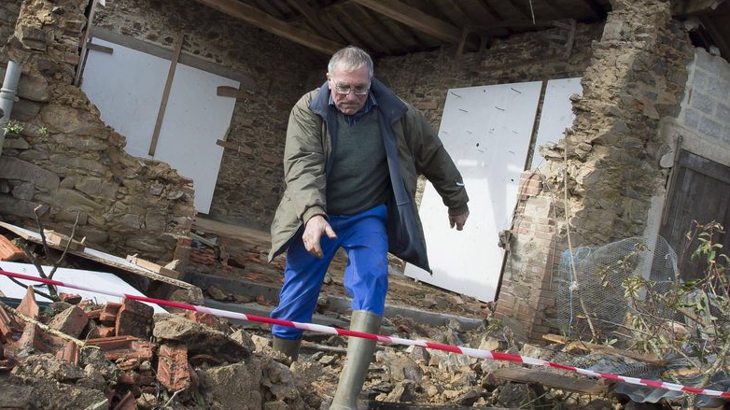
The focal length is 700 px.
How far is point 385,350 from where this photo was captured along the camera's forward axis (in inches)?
174

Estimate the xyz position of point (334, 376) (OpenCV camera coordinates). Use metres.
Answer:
(-0.18, 0.94, 3.94)

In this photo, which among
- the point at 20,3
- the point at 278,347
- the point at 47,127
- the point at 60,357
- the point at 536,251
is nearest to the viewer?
the point at 60,357

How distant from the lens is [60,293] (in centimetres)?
345

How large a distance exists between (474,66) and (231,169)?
13.7 ft

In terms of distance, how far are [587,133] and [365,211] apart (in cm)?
395

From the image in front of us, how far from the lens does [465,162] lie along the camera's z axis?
29.1 ft

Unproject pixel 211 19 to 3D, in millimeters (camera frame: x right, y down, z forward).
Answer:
(-2402, -2900, 10581)

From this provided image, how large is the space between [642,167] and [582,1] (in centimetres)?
194

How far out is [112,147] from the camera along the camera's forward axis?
547 centimetres

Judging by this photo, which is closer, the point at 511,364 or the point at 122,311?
the point at 122,311

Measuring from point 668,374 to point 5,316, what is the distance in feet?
11.8

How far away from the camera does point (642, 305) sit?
531cm

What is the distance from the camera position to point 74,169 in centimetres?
534

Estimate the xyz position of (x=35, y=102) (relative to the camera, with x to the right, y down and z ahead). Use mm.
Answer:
(-2551, -792, 5163)

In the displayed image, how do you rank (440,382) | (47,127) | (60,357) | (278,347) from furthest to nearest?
1. (47,127)
2. (440,382)
3. (278,347)
4. (60,357)

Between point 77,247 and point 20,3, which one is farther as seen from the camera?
point 20,3

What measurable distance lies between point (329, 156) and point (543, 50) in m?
5.62

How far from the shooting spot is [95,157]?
17.7ft

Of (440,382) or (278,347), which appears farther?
(440,382)

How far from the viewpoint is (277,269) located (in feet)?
23.7

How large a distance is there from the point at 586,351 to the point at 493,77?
481 cm

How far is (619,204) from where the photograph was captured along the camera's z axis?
6.79 m
